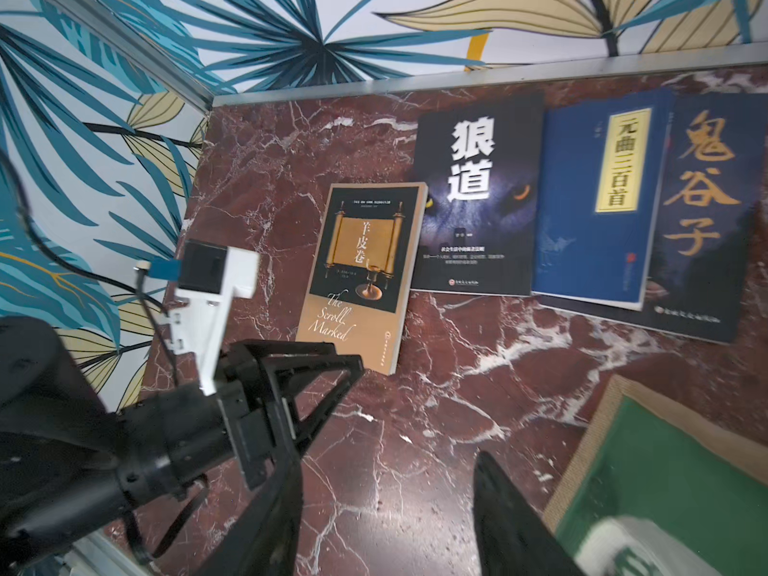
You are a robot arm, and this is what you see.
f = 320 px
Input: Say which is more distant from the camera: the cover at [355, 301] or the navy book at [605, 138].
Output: the cover
